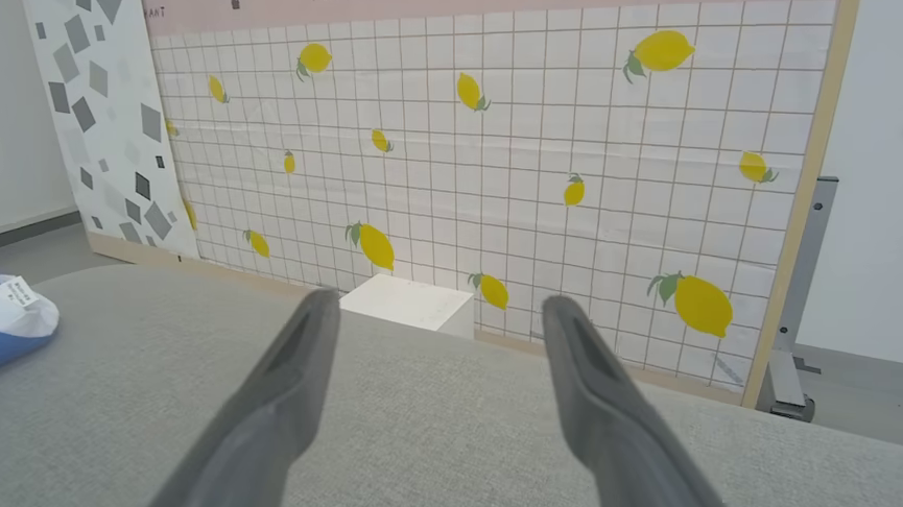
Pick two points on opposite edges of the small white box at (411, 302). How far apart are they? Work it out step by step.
Actual span: about 23.6 cm
Opposite edges: (354, 289), (473, 316)
Span in pixels = sqrt((473 - 354)^2 + (316 - 289)^2) = 122 px
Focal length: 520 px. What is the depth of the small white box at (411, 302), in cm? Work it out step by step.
Depth = focal length * actual span / span in pixels = 520 * 23.6 / 122 = 100.6 cm
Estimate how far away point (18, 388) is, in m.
0.355
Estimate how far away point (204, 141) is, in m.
1.191
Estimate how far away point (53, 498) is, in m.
0.259
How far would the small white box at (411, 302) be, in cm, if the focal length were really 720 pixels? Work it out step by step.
Depth = focal length * actual span / span in pixels = 720 * 23.6 / 122 = 139.3 cm
